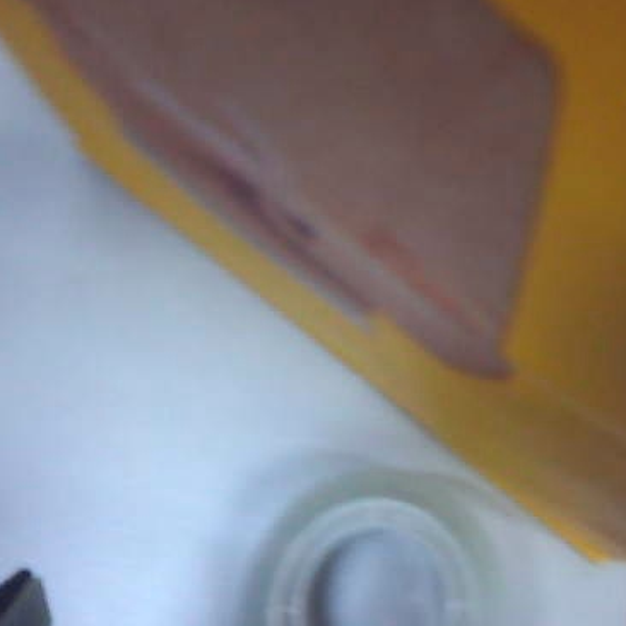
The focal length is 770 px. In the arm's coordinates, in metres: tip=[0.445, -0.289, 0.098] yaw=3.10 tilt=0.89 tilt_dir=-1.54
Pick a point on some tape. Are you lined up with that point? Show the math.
Tape: pixel (361, 596)
Going straight down, the gripper lands at: (388, 584)
Error right in the image ≈ -0.006 m
Error up in the image ≈ -0.002 m
Image right, in the arm's axes = (cos(yaw), sin(yaw)) = (cos(3.10), sin(3.10)) = (-0.999, 0.042)
Image up, in the arm's axes = (-sin(yaw), cos(yaw)) = (-0.042, -0.999)
Move = error right · image right + error up · image up = -0.006 · (-0.999, 0.042) + (-0.002) · (-0.042, -0.999) = (0.006, 0.002) m
Goal = tip + move = (0.445, -0.289) + (0.006, 0.002) = (0.451, -0.287) m
Distance to move = √(0.006² + 0.002²) = 0.006 m
Lined up (within 0.02 m)? 0.006 < 0.02, so yes
